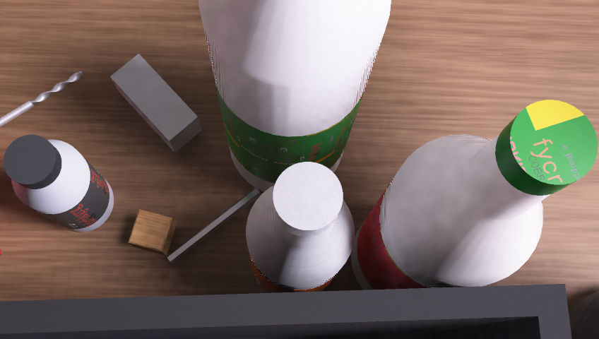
What is the Euclidean distance between the bottle located at (299, 231) and the spot at pixel (24, 149), in cm? -> 20.0cm.
How far is the spot at pixel (51, 163) from where the picture was taken, in cm? -> 42.3cm.
Give the depth of the block located at (157, 102) relative to the camera. Use cm. -> 52.7cm.
how far past the bottle located at (299, 231) is the spot at pixel (167, 128), depth-wise
Use cm. -> 21.1cm.
Estimate the camera's range to the spot at pixel (24, 149). Use cm. -> 42.4cm.
